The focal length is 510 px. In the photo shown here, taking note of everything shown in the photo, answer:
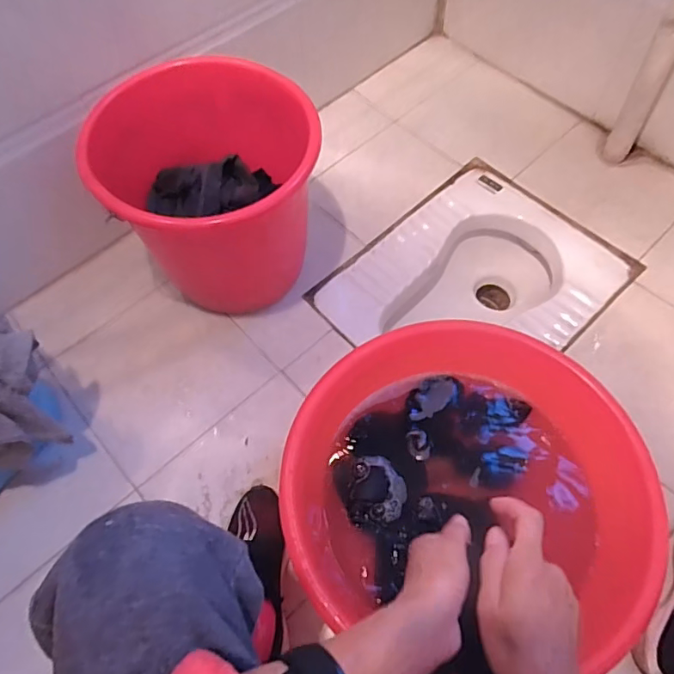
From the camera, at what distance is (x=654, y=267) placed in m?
1.016

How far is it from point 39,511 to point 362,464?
1.706ft

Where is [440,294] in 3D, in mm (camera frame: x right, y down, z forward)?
(239, -98, 1181)

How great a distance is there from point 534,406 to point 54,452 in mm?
779

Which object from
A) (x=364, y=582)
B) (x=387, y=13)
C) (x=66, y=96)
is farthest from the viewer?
(x=387, y=13)

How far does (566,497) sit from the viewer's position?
71.1 centimetres

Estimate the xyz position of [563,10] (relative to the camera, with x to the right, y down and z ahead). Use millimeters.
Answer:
(499, -718, 1125)

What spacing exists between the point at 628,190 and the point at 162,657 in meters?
1.204

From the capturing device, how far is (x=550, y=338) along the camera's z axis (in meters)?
0.946

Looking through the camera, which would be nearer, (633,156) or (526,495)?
(526,495)

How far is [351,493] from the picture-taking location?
0.753 m

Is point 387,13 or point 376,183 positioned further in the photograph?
point 387,13

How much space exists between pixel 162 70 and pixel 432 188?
0.590 meters

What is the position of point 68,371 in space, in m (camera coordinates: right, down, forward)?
(-0.497, 0.064, 0.946)

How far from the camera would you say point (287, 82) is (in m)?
0.789

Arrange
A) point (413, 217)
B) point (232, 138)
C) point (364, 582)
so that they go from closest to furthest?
point (364, 582) < point (232, 138) < point (413, 217)

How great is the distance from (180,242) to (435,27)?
1.030m

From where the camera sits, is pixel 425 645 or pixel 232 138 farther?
pixel 232 138

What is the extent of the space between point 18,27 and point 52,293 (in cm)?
49.8

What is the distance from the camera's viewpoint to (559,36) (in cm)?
116.4

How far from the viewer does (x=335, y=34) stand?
118.4 centimetres

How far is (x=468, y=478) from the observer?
2.447 feet

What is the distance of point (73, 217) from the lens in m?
0.999
